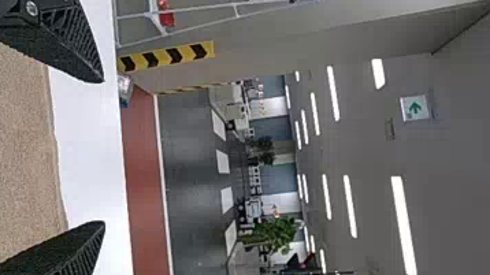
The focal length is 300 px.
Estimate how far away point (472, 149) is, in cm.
232.9
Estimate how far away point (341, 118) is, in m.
6.120
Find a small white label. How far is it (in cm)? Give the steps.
Position in the image: (414, 104)
Edge pixels: (414, 96), (416, 119)
Size in pixels = sqrt((416 - 414)^2 + (119 - 96)^2) = 23 px
Actual size: about 22.2 cm
Distance = focal length * actual size / size in pixels = 300 * 22.2 / 23 = 289.6 cm
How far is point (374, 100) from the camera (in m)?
4.223
